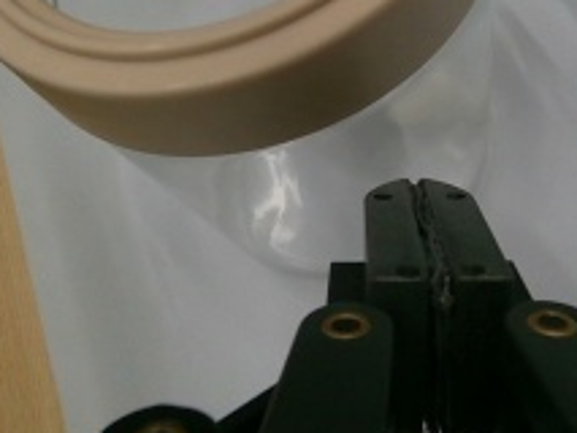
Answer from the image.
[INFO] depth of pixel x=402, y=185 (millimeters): 106
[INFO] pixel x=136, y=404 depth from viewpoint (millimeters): 157
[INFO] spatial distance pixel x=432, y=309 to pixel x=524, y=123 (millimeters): 95
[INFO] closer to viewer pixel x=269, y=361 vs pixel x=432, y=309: pixel x=432, y=309
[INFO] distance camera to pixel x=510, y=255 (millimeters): 141
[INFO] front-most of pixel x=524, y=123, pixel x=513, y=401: pixel x=513, y=401
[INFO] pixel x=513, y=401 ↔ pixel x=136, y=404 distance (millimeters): 113
